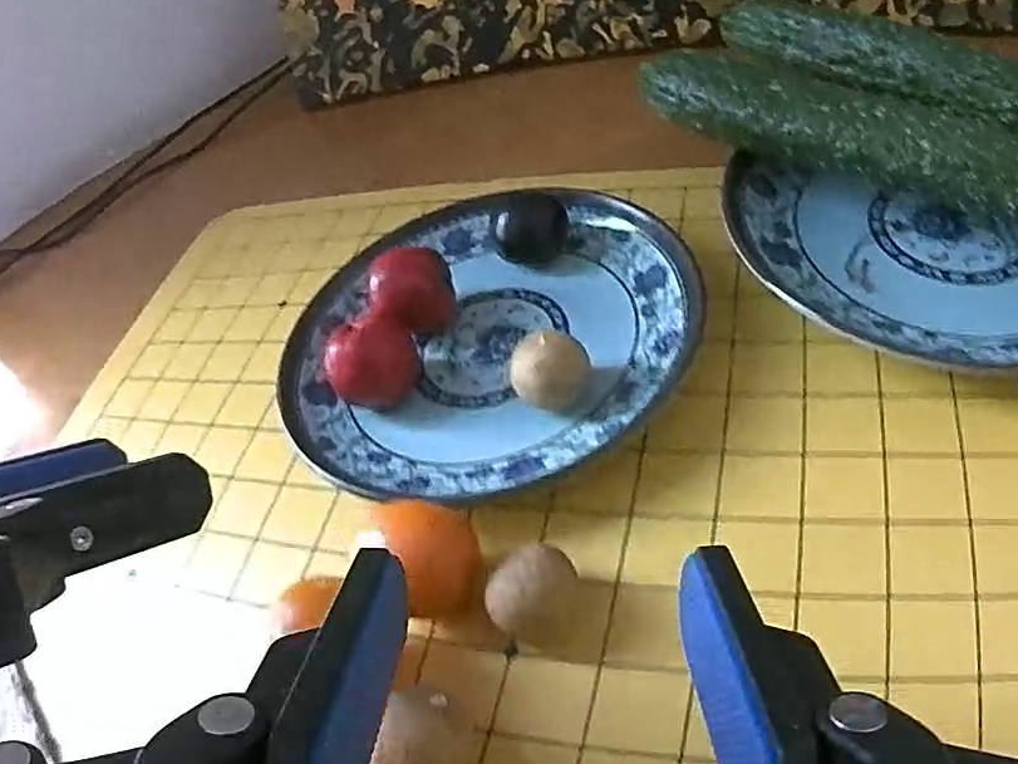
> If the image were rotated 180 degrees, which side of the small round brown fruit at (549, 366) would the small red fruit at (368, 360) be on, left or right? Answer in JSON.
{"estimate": "right"}
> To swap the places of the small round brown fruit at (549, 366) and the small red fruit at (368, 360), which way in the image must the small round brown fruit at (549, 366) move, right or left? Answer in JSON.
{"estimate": "left"}
